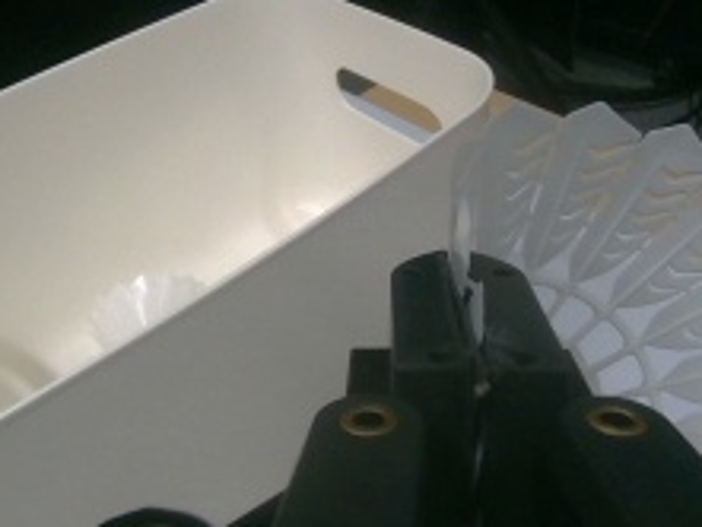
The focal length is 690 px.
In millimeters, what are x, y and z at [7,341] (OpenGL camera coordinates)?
(-183, -42, -377)

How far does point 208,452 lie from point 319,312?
0.214ft

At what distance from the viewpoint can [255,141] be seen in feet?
1.38

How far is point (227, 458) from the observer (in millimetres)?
264

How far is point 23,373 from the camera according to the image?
383 millimetres

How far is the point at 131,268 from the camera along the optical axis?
1.333 ft

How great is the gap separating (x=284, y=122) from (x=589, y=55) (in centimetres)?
142.9

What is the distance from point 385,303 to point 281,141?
17.8cm

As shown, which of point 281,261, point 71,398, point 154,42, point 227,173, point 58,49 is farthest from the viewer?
point 58,49

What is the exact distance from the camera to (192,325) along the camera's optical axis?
0.21m

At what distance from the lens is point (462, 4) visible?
1.54m

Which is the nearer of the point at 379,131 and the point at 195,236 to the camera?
the point at 379,131

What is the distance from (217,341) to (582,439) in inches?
6.73

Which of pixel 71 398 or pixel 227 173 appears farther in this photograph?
pixel 227 173

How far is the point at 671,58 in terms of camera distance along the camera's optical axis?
1.53 metres

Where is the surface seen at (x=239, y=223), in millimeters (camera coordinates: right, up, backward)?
(-69, 25, -439)

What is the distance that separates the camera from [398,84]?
0.34 m

